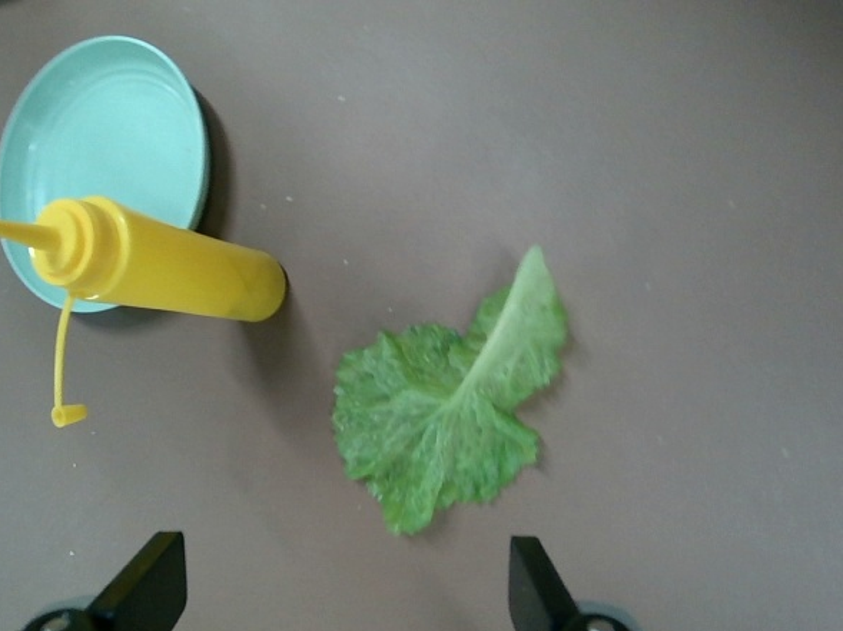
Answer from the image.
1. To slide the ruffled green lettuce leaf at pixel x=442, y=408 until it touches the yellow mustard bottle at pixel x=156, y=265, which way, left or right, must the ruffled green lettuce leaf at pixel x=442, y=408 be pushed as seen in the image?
Left.
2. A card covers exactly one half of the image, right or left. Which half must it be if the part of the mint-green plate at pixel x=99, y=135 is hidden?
Left.
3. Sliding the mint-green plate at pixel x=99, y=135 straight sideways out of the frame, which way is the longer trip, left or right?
Right.
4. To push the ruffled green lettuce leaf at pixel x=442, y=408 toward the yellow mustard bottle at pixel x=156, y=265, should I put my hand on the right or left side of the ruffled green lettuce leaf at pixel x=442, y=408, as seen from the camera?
Right.
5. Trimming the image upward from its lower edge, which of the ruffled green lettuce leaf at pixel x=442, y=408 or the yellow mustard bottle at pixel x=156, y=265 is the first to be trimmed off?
The ruffled green lettuce leaf.
